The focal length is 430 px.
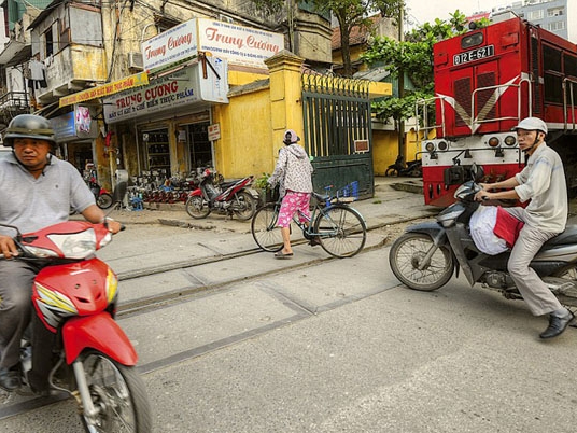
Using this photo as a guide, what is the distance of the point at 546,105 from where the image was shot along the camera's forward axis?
323 inches

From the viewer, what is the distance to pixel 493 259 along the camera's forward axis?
3.74m

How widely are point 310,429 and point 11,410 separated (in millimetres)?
1827

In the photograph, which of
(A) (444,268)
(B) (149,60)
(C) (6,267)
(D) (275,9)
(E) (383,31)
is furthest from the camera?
(E) (383,31)

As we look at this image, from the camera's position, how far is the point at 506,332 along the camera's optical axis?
344 centimetres

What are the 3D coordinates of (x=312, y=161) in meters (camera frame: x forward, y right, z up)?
(9.87, 0.55, 1.26)

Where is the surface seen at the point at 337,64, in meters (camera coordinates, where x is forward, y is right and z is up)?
(20.86, 2.36, 7.34)

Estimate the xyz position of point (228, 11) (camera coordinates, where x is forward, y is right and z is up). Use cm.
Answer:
(1760, -242, 832)

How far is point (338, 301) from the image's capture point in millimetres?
4309

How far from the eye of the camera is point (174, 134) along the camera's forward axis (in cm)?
1392

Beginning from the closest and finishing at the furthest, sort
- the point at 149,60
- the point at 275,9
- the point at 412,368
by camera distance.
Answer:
the point at 412,368 → the point at 149,60 → the point at 275,9

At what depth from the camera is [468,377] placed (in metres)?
2.77

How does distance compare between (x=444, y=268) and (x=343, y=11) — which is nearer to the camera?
(x=444, y=268)

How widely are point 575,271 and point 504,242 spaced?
1.86 ft

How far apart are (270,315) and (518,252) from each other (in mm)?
2170

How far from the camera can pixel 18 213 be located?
2626 mm

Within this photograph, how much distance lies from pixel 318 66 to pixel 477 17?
747 cm

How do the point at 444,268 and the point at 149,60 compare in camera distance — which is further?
the point at 149,60

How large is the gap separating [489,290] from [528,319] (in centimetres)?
77

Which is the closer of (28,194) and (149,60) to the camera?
(28,194)

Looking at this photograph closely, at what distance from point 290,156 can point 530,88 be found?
4655 millimetres

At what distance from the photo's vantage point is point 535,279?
11.0 feet

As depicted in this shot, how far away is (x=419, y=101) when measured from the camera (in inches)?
345
